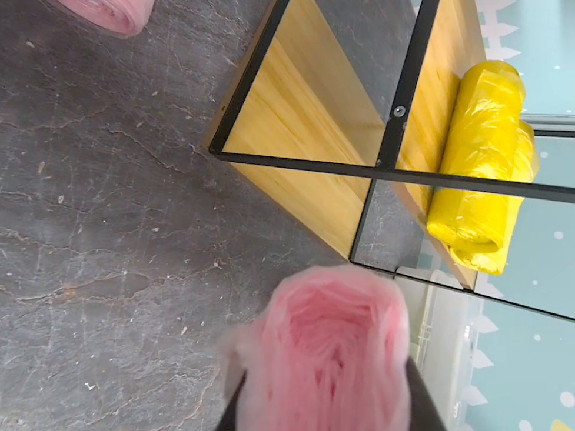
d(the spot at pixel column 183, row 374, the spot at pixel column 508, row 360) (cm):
63.2
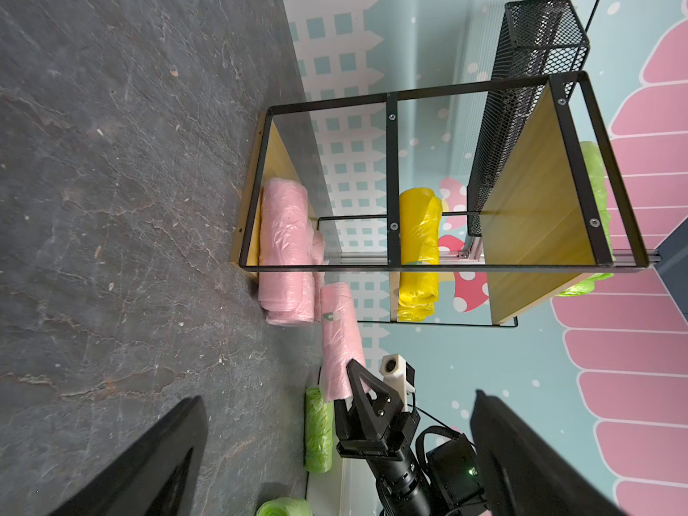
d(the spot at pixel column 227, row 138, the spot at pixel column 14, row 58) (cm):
18.2
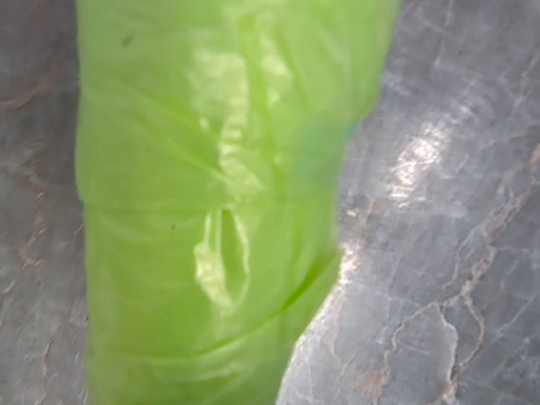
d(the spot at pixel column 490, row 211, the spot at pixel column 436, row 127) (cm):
3.1
